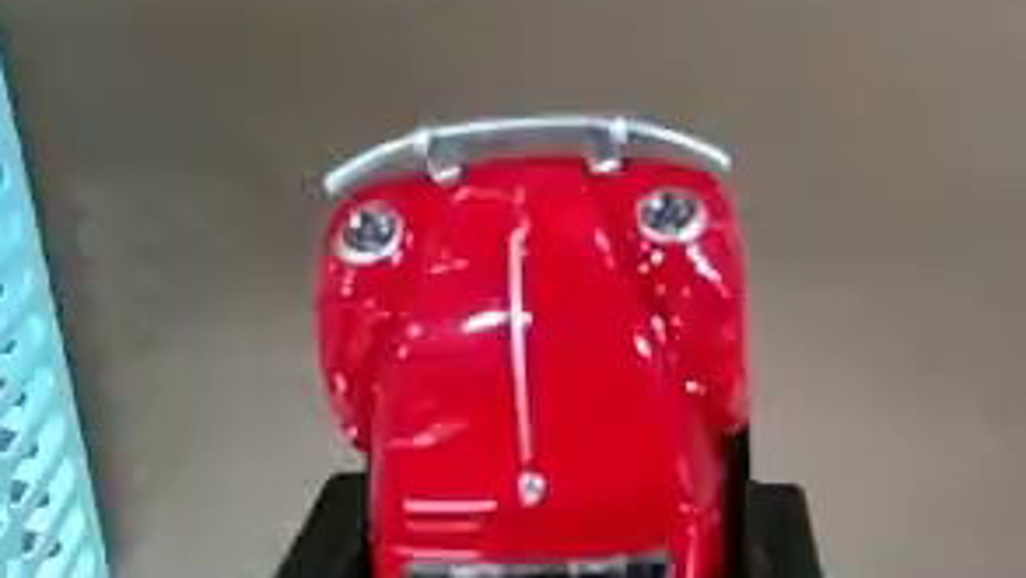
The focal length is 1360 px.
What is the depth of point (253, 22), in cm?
46.8
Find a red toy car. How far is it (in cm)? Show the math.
Pixel: (534, 289)
Edges: (372, 523), (733, 523)
Size in the image = 733 - 372 = 361 px
Physical size ≈ 3.6 cm
Depth = focal length × physical size / size in the image = 1360 × 3.6 / 361 = 13.6 cm
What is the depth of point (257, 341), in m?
0.502
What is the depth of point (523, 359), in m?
0.136
